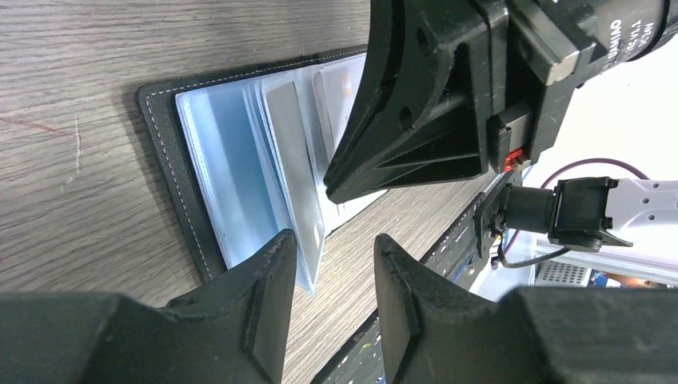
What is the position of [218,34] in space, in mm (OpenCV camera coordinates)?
(-51, -67, 145)

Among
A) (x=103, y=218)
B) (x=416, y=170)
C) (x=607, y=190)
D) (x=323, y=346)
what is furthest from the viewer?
(x=607, y=190)

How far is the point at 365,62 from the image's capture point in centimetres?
14.1

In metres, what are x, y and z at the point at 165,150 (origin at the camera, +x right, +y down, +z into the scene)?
(-0.063, -0.016, 0.126)

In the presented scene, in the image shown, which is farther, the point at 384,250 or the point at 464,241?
the point at 464,241

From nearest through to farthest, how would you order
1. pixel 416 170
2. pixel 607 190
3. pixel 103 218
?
pixel 103 218, pixel 416 170, pixel 607 190

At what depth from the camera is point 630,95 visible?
598 millimetres

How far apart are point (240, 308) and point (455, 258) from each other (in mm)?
374

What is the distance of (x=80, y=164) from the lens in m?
0.113

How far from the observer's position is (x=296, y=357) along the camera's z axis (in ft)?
0.686

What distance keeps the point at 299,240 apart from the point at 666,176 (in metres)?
0.761

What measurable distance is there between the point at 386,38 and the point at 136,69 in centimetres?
9.0

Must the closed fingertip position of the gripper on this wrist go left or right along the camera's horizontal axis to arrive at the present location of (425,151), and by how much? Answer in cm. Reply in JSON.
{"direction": "right", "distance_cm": 4.1}

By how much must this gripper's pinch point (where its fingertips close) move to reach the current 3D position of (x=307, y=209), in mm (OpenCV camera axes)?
(-14, -10, 31)

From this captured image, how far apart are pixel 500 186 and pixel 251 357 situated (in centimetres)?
48.2

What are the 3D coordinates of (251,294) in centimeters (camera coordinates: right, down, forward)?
(-2.0, 2.3, 7.8)

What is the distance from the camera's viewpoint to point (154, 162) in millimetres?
132

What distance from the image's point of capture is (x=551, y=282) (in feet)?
2.686

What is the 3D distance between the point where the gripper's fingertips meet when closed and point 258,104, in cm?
6.6

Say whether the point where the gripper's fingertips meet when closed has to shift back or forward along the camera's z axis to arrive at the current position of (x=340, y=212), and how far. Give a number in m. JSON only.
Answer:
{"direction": "forward", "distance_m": 0.061}

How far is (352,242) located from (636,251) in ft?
2.457

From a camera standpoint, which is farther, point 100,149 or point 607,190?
point 607,190

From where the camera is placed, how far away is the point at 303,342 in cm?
21.2

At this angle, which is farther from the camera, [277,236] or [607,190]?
[607,190]

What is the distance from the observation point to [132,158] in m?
0.126

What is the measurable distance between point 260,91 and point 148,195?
0.207 ft

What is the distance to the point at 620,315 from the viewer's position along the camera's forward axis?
3.3cm
